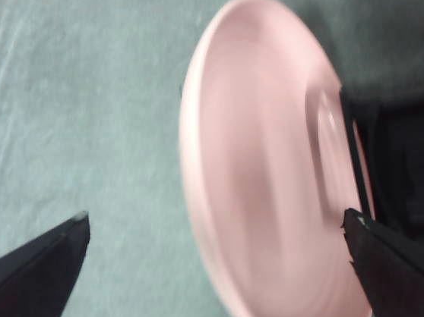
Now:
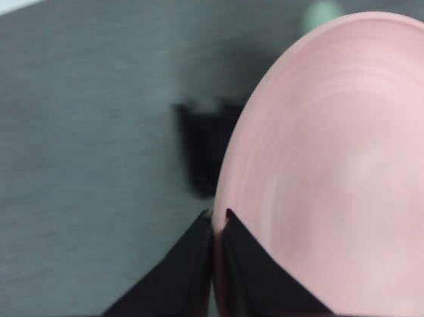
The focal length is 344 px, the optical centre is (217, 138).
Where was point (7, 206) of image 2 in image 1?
[58, 198]
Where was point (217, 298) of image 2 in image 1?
on the gripper
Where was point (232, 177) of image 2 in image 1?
moved
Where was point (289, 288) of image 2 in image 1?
on the gripper
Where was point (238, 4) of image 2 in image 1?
out of view
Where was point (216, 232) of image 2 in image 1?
on the gripper
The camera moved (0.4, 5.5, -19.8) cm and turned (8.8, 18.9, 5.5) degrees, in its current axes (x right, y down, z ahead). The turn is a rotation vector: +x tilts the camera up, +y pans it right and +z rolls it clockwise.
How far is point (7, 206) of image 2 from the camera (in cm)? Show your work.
Match in image 1: (58, 198)
Lens distortion: small
Without the rotation = (58, 198) rotated by (-8.8, -18.9, -5.5) degrees = (-114, 305)
Shift in x = -114 − 7 = -121 px
Pixels from centre = -114 − 217 = -331 px
Depth = (focal length × move right − pixels from centre × move ahead) / shift = (344 × 0.4 − (-331) × (-19.8)) / (-121) = (137.6 − 6553.8) / (-121) = -6416.2 / (-121) = 53.0 cm
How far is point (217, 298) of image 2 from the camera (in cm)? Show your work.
Match in image 1: it moves with the camera, so can't triangulate
Estimated depth ≈ 10.5 cm
